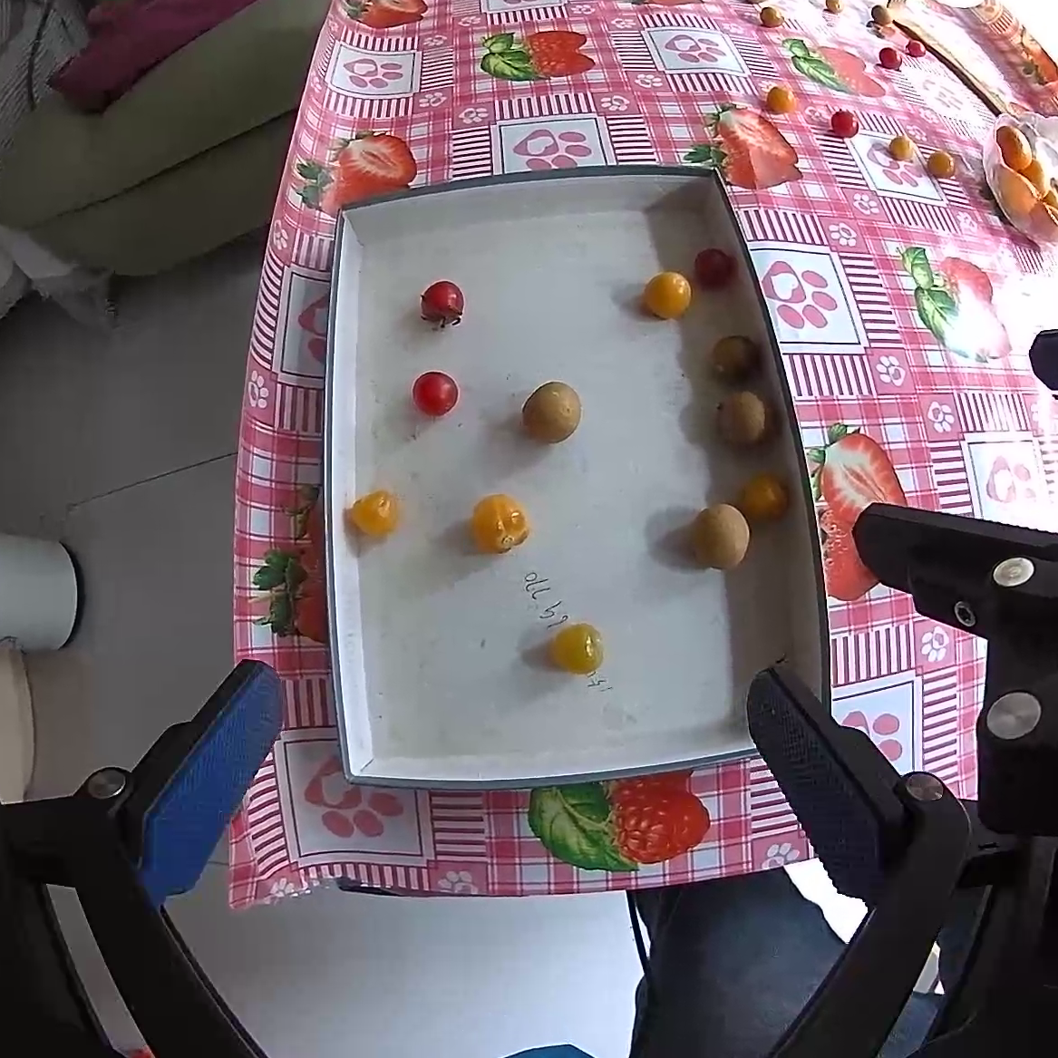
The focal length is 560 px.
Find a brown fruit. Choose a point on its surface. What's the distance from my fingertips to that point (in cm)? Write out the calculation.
Where the fingertips would meet: pixel (511, 649), depth ~ 13.1 cm
Brown fruit: pixel (554, 411), depth ~ 24.1 cm
Ahead = object depth - fingertip depth = 24.1 - 13.1 = 11.0 cm
Right of the fingertips ~ 1.9 cm
Down from the fingertips ~ -7.5 cm
Straight-line distance = sqrt(ahead**2 + right**2 + down**2) = sqrt(11.0**2 + 1.9**2 + (-7.5)**2) = 13.4 cm
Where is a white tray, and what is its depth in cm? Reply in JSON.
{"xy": [449, 688], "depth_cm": 24.6}
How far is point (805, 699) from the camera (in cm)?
9.0
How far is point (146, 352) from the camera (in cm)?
97.3
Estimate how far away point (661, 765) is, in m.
0.204
